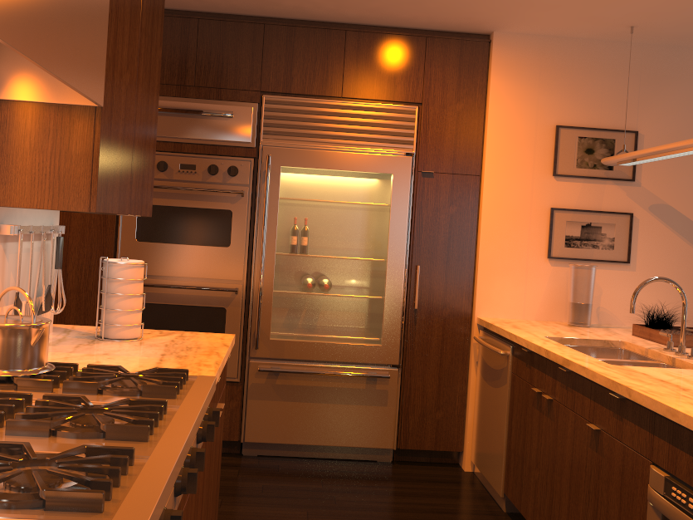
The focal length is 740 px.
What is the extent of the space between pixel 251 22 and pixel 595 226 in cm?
235

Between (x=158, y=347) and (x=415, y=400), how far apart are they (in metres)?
2.16

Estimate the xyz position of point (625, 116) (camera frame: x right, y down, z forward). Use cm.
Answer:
(165, -85, 439)

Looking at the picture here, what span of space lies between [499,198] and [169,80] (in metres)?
2.04

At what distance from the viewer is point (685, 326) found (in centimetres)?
331

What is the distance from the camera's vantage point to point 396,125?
4.32 metres

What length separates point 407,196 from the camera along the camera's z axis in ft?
14.2

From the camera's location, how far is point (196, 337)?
2870 mm

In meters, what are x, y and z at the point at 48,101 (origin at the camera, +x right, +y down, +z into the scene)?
(-0.85, -0.45, 2.06)

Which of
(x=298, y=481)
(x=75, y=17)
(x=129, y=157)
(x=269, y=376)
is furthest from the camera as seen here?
(x=269, y=376)

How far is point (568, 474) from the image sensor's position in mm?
2975

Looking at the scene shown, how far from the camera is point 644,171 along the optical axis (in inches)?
174

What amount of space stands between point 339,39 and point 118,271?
2.24m

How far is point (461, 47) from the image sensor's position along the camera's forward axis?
4.33 metres

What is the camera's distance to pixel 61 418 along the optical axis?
1502 millimetres

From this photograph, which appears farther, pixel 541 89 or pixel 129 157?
pixel 541 89

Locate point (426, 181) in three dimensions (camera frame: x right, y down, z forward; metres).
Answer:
(0.47, -0.46, 4.35)

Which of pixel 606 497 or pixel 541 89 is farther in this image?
pixel 541 89

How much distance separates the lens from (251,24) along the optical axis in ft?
13.9

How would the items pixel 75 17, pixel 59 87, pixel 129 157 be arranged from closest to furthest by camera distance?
1. pixel 75 17
2. pixel 59 87
3. pixel 129 157

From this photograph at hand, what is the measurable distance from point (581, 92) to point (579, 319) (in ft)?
4.38

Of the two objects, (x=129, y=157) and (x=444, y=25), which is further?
(x=444, y=25)

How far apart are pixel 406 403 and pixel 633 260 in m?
1.60
